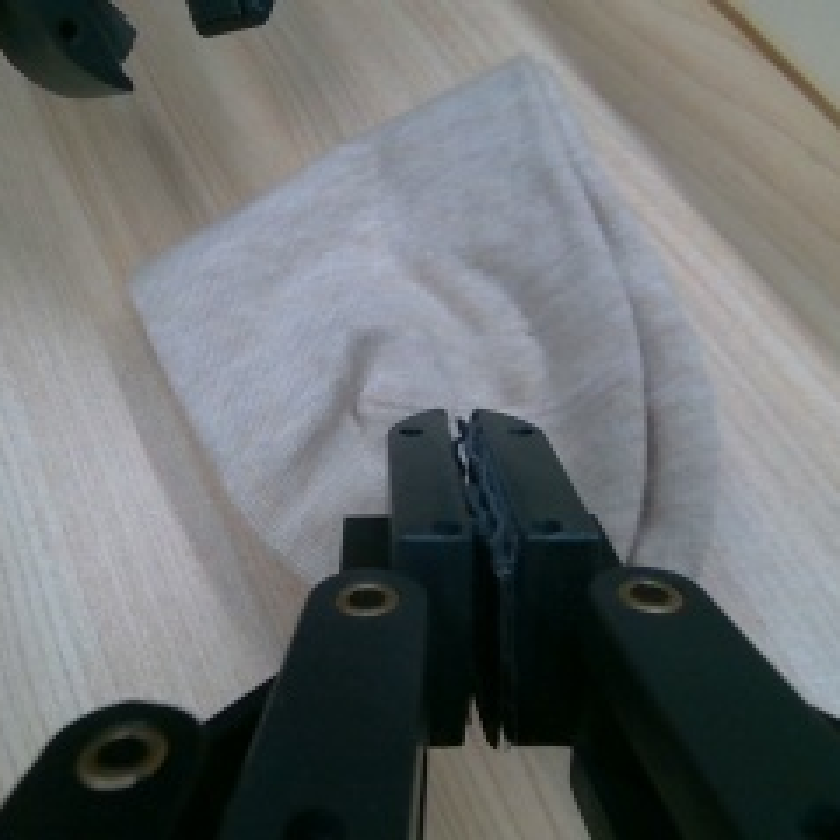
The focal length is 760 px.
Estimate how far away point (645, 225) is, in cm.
16.3
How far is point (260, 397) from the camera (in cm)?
11.9
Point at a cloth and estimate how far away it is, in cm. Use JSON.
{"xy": [425, 278], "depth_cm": 12.7}
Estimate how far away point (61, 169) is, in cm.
17.6
